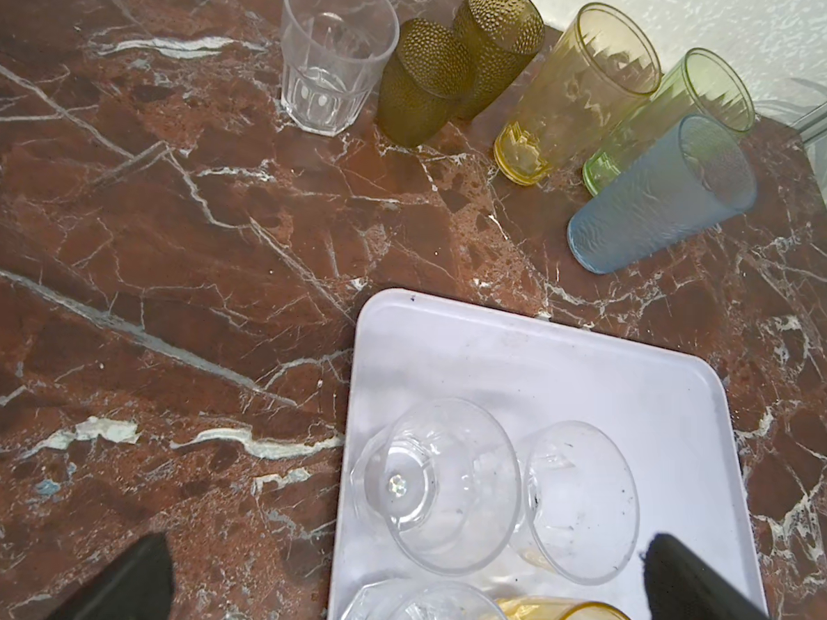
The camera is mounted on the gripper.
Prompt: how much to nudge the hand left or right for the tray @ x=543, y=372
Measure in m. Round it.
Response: 0.12m to the right

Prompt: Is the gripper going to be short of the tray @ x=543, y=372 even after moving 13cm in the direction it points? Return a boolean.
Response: true

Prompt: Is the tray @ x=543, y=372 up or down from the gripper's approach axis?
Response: down

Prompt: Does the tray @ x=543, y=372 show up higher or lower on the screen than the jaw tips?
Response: higher

